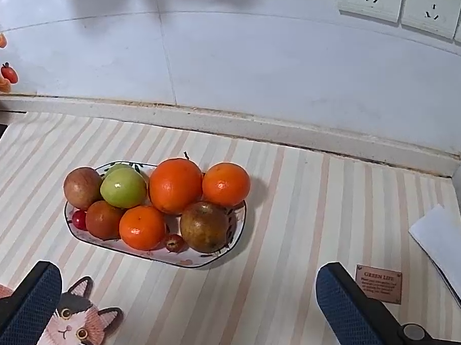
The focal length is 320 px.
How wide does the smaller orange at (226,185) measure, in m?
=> roughly 0.064 m
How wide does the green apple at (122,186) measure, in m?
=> roughly 0.063 m
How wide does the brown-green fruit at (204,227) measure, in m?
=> roughly 0.062 m
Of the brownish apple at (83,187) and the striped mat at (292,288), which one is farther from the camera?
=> The brownish apple lies farther out.
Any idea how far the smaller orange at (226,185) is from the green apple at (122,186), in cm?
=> ~13.4 cm
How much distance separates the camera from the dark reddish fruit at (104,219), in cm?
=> Roughly 40.9 cm from the viewpoint.
